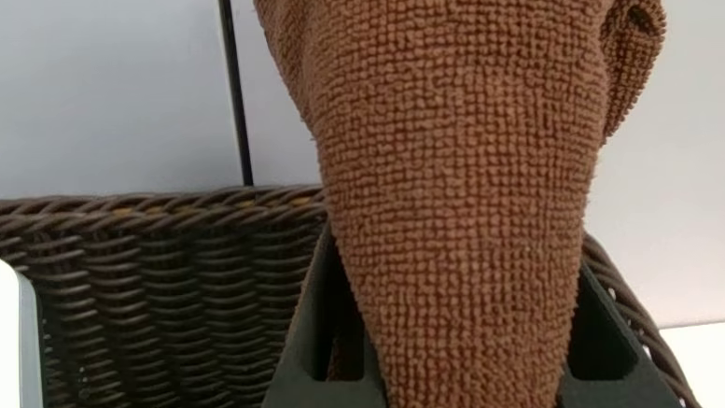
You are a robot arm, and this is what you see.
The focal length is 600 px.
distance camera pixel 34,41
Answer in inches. Approximately 7.3 in.
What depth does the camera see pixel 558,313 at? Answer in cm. Looks like 6.8 cm.
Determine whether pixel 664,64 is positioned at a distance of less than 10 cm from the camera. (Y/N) N
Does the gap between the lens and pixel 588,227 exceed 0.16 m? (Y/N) Y
